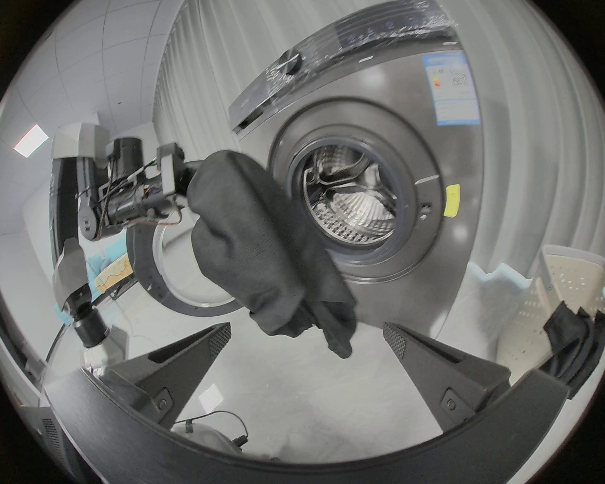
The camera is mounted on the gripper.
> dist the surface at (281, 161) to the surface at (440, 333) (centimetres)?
Straight line: 68.2 cm.
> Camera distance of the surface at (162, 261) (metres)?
Estimated at 0.364 m.
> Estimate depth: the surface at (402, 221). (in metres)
It's roughly 0.296 m from the lens.
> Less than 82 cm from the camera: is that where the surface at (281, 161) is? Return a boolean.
True
